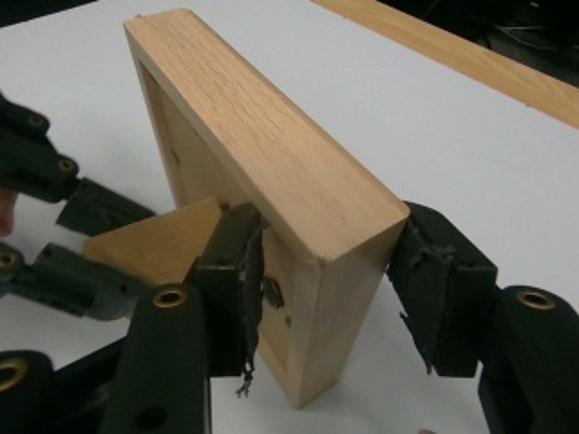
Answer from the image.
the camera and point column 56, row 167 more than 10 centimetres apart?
yes

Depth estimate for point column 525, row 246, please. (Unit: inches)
Estimated at 9 inches.

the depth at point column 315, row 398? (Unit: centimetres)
Close to 17 centimetres.

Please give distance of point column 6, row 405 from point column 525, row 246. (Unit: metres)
Just about 0.25 metres.

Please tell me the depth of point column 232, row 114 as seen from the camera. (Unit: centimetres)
The camera is 10 centimetres from point column 232, row 114.

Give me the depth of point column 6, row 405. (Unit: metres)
Estimated at 0.05 metres.

